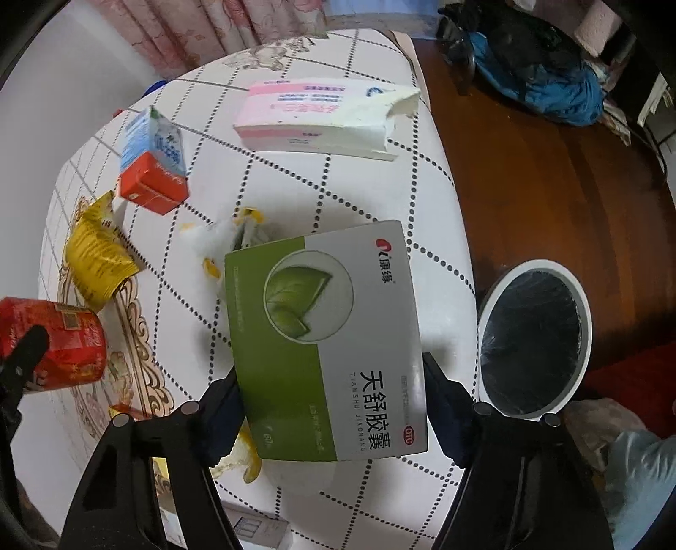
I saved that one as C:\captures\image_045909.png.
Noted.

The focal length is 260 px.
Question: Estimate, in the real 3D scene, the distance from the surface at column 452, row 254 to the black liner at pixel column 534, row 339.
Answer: about 0.44 meters

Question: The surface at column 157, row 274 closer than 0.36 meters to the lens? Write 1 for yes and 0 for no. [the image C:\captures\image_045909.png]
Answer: 1

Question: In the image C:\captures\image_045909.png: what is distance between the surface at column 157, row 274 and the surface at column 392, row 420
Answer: about 0.19 meters

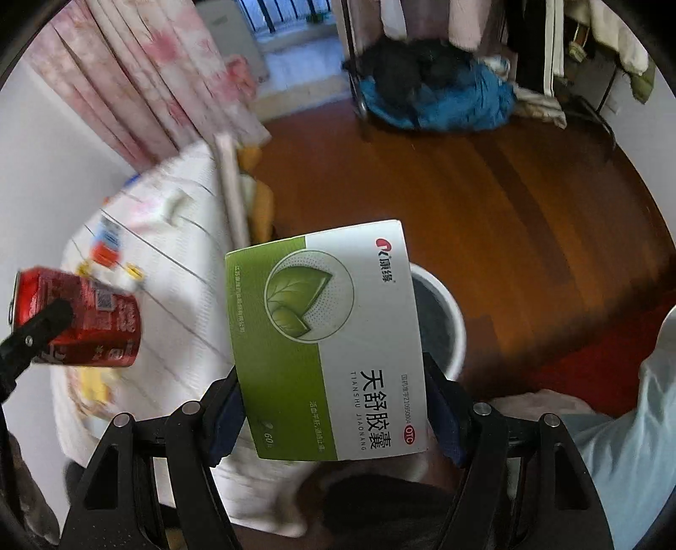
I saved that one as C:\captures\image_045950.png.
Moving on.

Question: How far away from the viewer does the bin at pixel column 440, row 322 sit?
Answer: about 0.42 meters

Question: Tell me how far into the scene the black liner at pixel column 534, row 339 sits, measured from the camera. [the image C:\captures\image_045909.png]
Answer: about 0.41 meters

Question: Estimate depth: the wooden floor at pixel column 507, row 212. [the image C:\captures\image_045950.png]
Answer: about 0.68 meters

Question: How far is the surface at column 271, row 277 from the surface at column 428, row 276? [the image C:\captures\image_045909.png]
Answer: about 0.09 meters

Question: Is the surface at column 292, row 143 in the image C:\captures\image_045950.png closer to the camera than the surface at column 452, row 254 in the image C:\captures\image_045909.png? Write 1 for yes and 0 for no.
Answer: 0

